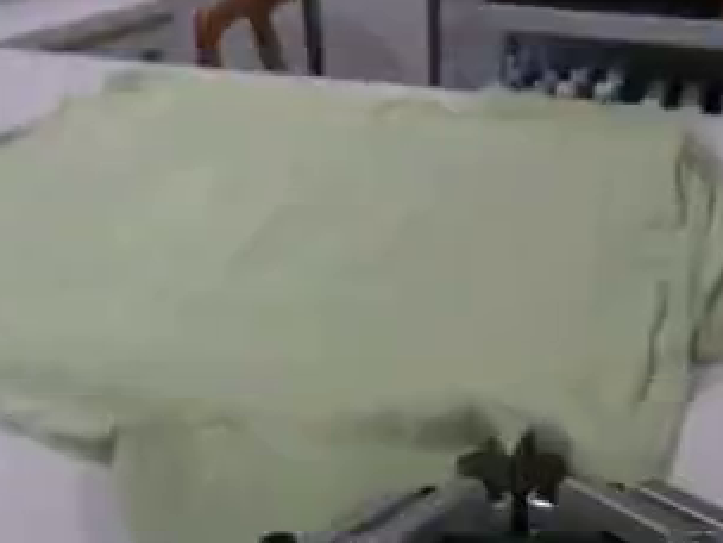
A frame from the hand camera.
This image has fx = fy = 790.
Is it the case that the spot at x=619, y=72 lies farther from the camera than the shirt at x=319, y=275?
Yes.
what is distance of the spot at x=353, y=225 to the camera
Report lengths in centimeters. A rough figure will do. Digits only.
49
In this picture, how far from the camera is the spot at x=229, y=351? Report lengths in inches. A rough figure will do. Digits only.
15
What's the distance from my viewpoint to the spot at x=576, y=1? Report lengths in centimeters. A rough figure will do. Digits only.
134
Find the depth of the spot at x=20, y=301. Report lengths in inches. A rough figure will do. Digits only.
17
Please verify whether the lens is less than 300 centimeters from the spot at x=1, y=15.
Yes.
